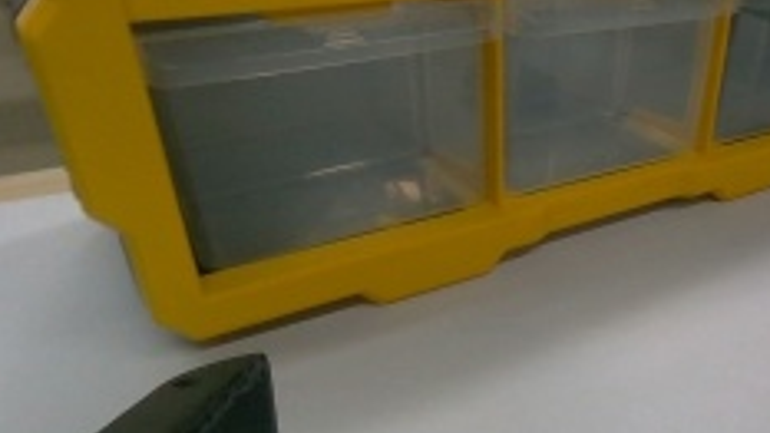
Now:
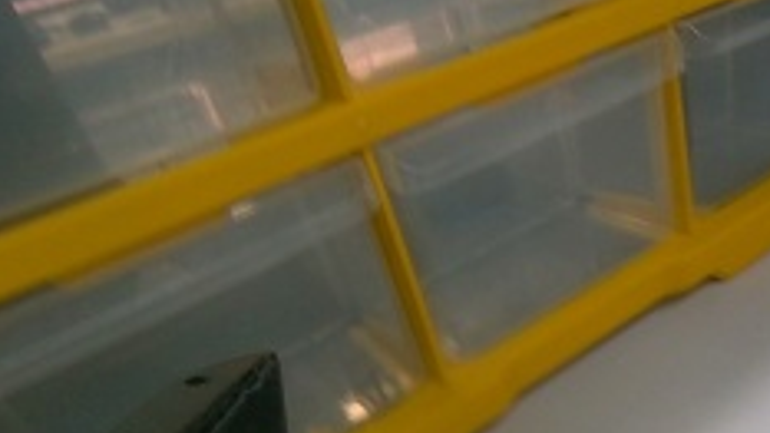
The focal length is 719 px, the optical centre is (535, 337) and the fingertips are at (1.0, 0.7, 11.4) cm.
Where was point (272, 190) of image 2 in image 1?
out of view
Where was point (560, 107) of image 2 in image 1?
[641, 10]
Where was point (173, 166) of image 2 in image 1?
out of view
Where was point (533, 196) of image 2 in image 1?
[580, 104]
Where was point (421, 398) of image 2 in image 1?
[476, 209]
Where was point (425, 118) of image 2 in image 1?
out of view
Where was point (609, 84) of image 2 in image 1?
[680, 4]
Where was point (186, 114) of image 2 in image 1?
out of view
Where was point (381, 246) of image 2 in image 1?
[485, 69]
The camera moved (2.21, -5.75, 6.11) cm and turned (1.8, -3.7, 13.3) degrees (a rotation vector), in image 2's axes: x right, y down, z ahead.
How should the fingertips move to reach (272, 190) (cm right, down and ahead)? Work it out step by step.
In image 1: out of view, so can't triangulate
Depth ≈ 18.1 cm
Right of the camera = (x - centre x) * depth / focal length = (272 - 535) * 18.1 / 719 = -6.6 cm
Down from the camera = (y - centre y) * depth / focal length = (190 - 337) * 18.1 / 719 = -3.7 cm
From the fingertips = (right, down, depth) - fingertips = (-6.6, -3.7, 18.1) - (1.0, 0.7, 11.4) = (-7.6, -4.4, 6.7) cm
Would closing now pinch that exact spot? no
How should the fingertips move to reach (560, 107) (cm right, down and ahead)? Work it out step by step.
In image 1: (641, 10)
Lens distortion: small
With the camera's turn undone = (641, 10) rotated by (-1.8, 3.7, -13.3) degrees = (611, 13)
Parallax in y = 13 - 107 = -94 px
Pixels from centre = 13 - 337 = -324 px
Depth = (focal length * move down - pixels from centre * move ahead) / parallax = (719 * (-5.75) - (-324) * 6.11) / (-94) = (-4134.25 - (-1979.64)) / (-94) = -2154.61 / (-94) = 22.9 cm
Right of the camera = (x - centre x) * depth / focal length = (560 - 535) * 22.9 / 719 = 0.8 cm
Down from the camera = (y - centre y) * depth / focal length = (107 - 337) * 22.9 / 719 = -7.3 cm
From the fingertips = (right, down, depth) - fingertips = (0.8, -7.3, 22.9) - (1.0, 0.7, 11.4) = (-0.2, -8.0, 11.5) cm
Would closing now pinch that exact spot? no
